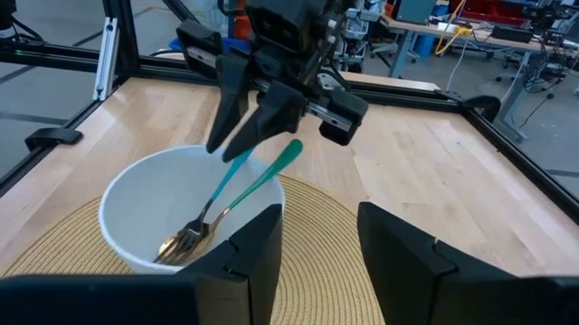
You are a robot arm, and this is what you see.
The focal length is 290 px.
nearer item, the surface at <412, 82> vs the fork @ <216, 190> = fork @ <216, 190>
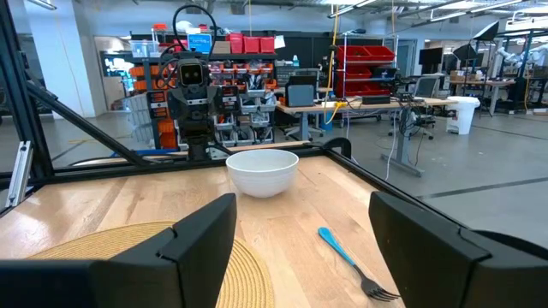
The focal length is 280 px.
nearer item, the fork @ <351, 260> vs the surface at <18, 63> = fork @ <351, 260>
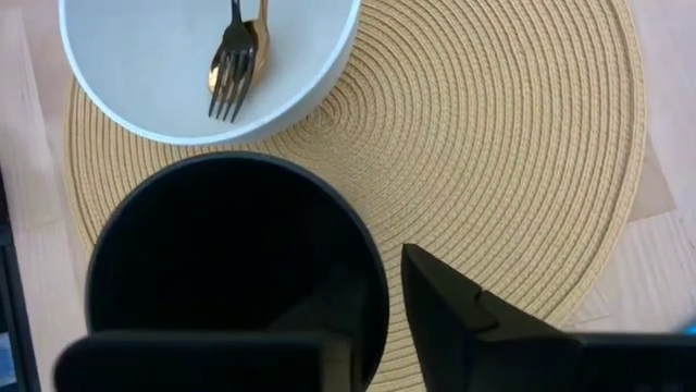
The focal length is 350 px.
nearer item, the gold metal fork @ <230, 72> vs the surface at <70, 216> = gold metal fork @ <230, 72>
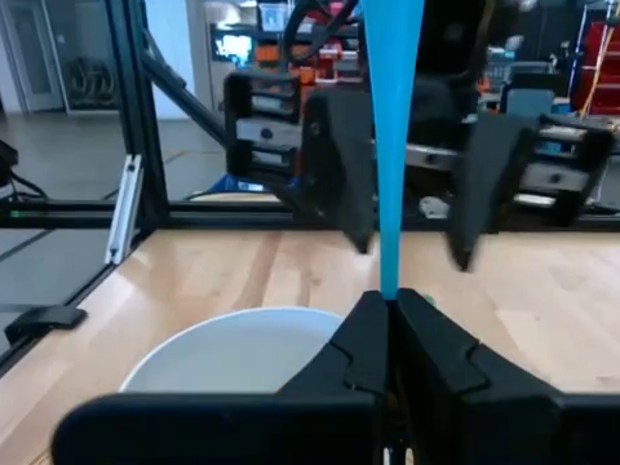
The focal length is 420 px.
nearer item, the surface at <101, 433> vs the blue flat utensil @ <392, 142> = surface at <101, 433>
